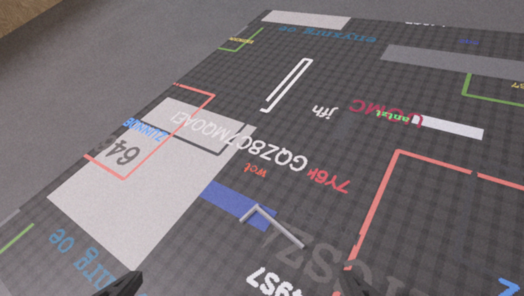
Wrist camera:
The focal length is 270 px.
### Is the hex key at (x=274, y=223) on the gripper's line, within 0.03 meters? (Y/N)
Y

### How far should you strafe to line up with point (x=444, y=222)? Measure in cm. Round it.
Maybe 11 centimeters right.

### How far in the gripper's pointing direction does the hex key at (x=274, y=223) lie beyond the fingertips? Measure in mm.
Roughly 50 millimeters.

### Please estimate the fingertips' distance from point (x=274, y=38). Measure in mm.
It's 274 millimeters.

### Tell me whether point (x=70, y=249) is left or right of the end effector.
Easy: left.

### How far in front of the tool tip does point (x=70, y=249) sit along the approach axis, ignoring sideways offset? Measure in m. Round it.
I'd say 0.06 meters.

